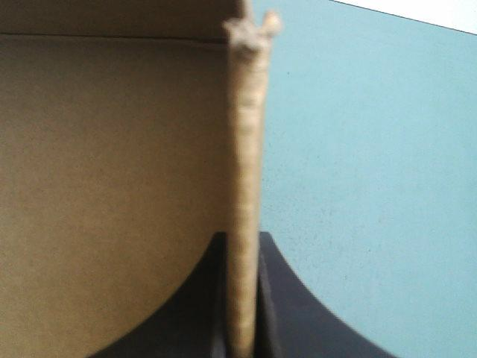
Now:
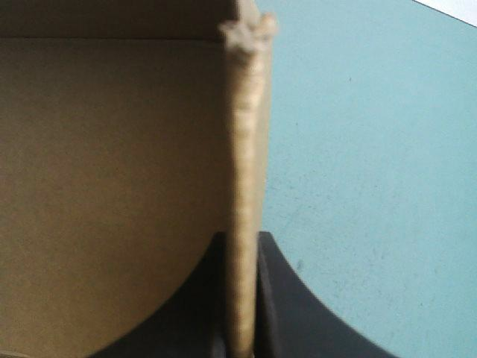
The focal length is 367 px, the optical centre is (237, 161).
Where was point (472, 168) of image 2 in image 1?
[395, 126]
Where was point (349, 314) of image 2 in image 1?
[299, 260]
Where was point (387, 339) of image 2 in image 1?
[335, 277]
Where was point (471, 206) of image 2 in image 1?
[397, 158]
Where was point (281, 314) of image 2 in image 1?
on the gripper
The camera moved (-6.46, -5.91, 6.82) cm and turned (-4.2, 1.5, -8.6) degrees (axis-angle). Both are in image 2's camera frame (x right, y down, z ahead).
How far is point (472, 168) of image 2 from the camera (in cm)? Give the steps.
In image 1: (395, 126)
Lens distortion: small
Corrected for the turn = (395, 126) rotated by (4.2, -1.5, 8.6) degrees = (390, 123)
Shift in x = 390 - 472 = -82 px
Pixels from centre = 390 - 237 = 153 px
Depth = (focal length × move right - pixels from centre × move ahead) / shift = (367 × (-6.46) - 153 × 6.82) / (-82) = (-2370.82 - 1043.46) / (-82) = -3414.28 / (-82) = 41.6 cm
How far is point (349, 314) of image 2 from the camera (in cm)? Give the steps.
In image 1: (299, 260)
Lens distortion: small
Corrected for the turn = (299, 260) rotated by (4.2, -1.5, 8.6) degrees = (275, 239)
Shift in y = 239 - 314 = -75 px
Pixels from centre = 239 - 161 = 78 px
Depth = (focal length × move down - pixels from centre × move ahead) / shift = (367 × (-5.91) - 78 × 6.82) / (-75) = (-2168.97 - 531.96) / (-75) = -2700.93 / (-75) = 36.0 cm
